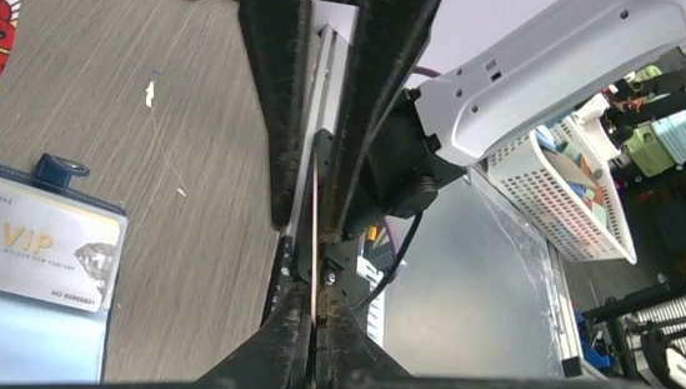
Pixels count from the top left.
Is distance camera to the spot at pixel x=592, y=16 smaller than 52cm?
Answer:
yes
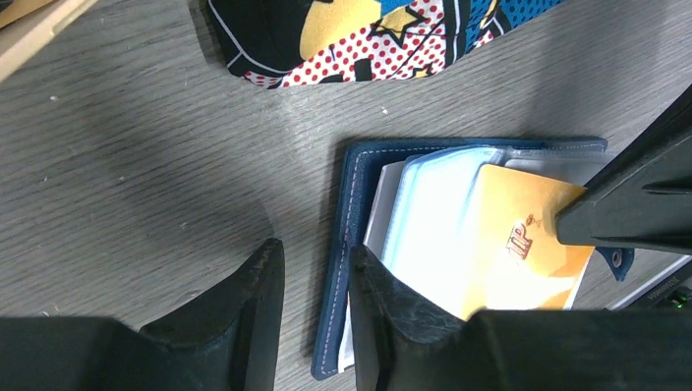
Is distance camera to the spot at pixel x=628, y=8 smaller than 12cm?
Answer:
no
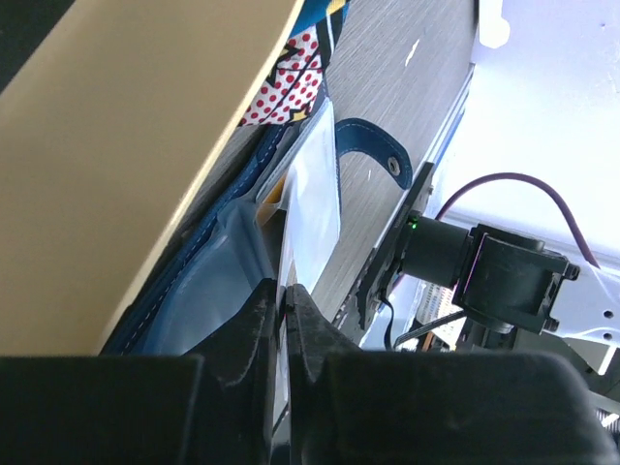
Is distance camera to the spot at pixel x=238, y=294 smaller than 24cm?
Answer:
yes
